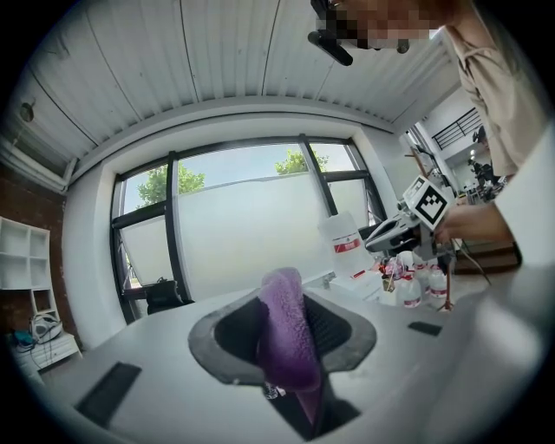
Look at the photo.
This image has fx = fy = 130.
whether point column 382, row 236 is farther from the viewer than point column 276, row 195
(Y/N) Answer: N
Which of these two is further from the camera: point column 213, row 294, point column 214, row 143? Answer in a sentence. Answer: Of point column 213, row 294 and point column 214, row 143, the camera is farther from point column 214, row 143.
Distance from point column 199, row 121 to point column 214, row 143? Answer in a sentence. Answer: A straight line from point column 214, row 143 to point column 199, row 121 would be 1.1 ft long.
What distance separates point column 250, row 242 from the camera? Answer in a sentence. Answer: Seen from the camera, point column 250, row 242 lies at a depth of 4.2 ft.
